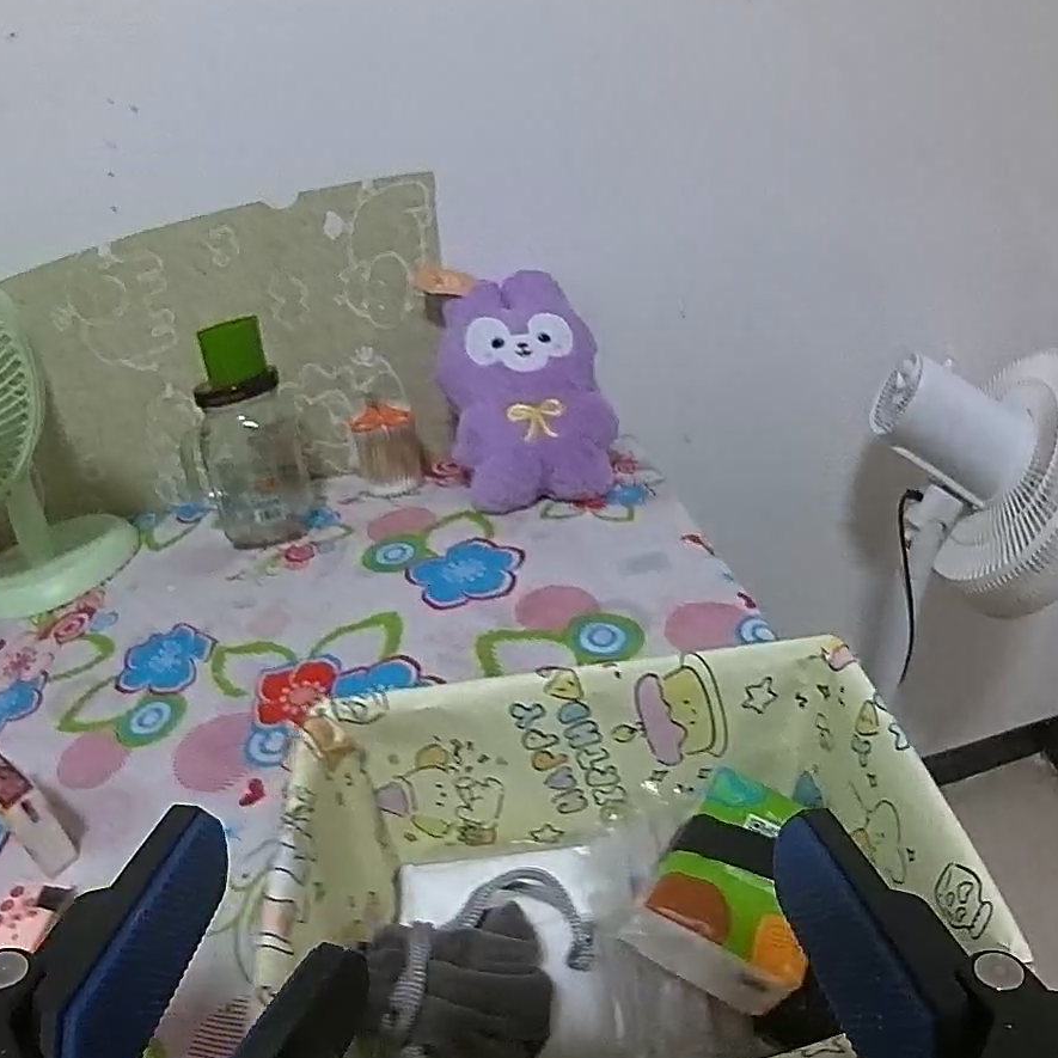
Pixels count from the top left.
<question>The yellow cartoon-print fabric bin at (475, 768) is where the white floor fan has to end up. Which way does it move, left or right?</question>
<answer>left</answer>
<question>In this wrist-camera shot, is the purple plush bunny to the right or the left of the white floor fan?</question>
<answer>left</answer>
<question>Is the yellow cartoon-print fabric bin at (475, 768) down or up from the purple plush bunny, going by the image?</question>
<answer>down</answer>
<question>Direction in the image for moving the white floor fan to the yellow cartoon-print fabric bin at (475, 768)? Answer up or down.</question>
<answer>down</answer>
<question>Is the purple plush bunny too wide relative to a 20 centimetres gripper opening? Answer yes or no.</question>
<answer>no</answer>
